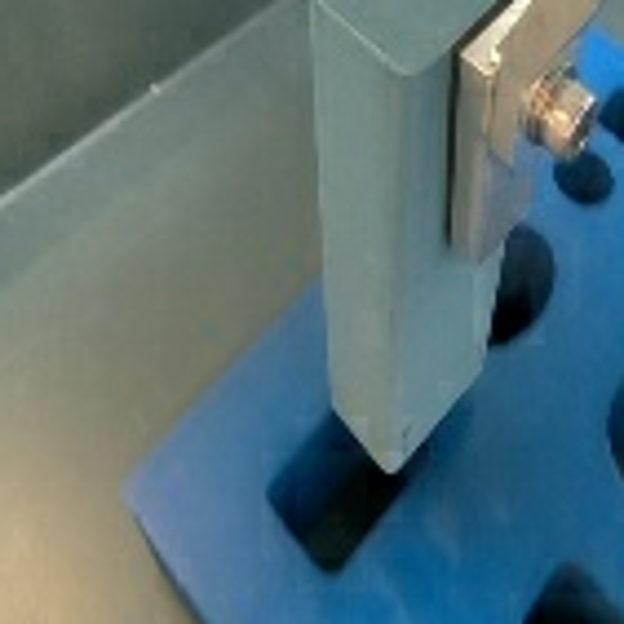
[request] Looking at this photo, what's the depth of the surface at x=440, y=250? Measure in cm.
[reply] 14
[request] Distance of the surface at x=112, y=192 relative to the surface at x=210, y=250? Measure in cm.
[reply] 5
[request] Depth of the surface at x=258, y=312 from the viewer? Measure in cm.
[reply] 28
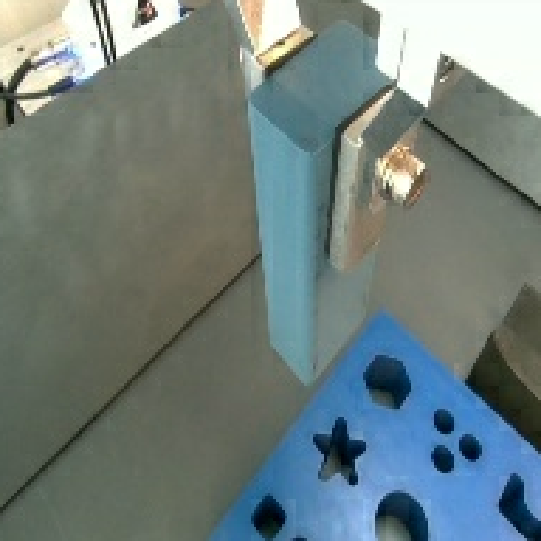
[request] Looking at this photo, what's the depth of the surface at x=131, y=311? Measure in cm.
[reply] 45
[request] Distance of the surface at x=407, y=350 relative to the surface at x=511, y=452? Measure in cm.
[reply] 11
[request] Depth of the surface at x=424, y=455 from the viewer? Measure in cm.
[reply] 36
